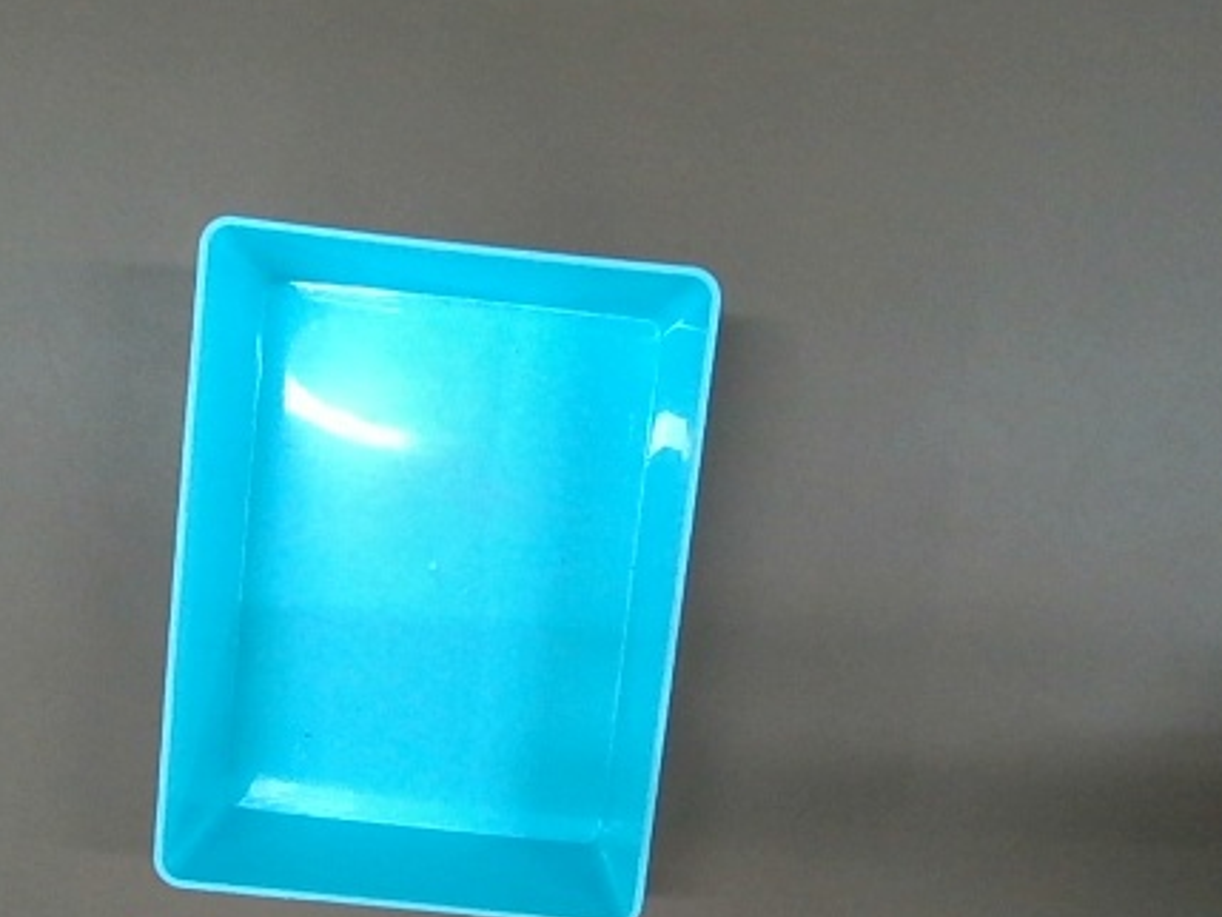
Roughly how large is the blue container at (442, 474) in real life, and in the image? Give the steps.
Actual size ≈ 32.8 cm
Edge pixels: (398, 905), (463, 245)
Size in pixels = √((463 − 398)² + (905 − 245)²) = 663 px
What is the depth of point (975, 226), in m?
0.605
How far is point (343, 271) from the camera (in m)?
0.570
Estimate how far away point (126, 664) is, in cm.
62.6
